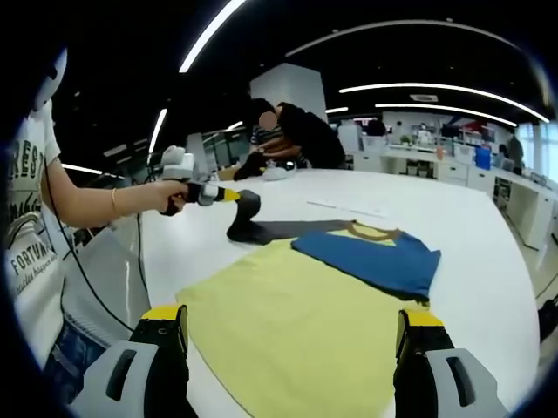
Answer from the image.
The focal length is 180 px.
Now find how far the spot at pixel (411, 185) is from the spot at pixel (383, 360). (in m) 0.774 m.
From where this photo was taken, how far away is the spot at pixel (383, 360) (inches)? 5.6 in.
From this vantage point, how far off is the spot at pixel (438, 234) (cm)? 33.1 cm.
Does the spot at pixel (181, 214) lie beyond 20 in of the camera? Yep.
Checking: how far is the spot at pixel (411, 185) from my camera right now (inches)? 27.1 in.
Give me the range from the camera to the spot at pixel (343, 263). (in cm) 31.9 cm.
